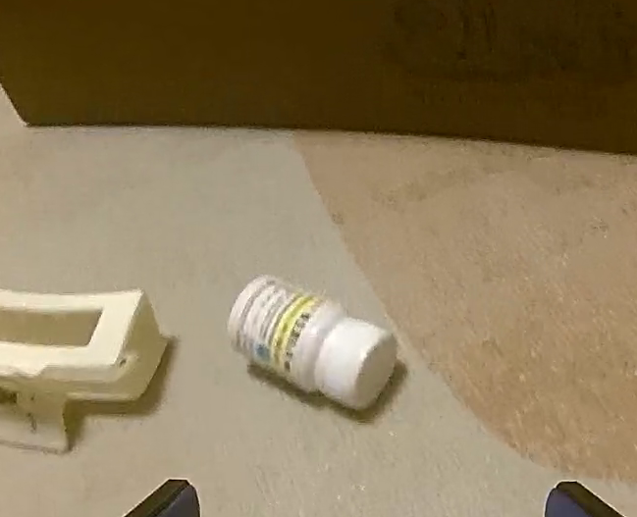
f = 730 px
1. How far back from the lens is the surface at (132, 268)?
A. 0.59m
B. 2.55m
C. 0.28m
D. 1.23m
C
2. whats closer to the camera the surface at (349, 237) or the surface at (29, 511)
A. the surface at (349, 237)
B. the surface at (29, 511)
B
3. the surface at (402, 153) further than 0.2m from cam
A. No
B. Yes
B
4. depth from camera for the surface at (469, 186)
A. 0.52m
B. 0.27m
B
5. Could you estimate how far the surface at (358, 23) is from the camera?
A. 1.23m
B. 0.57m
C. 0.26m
C
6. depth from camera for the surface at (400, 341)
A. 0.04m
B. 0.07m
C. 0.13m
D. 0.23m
D
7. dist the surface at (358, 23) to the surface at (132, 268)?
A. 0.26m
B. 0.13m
B
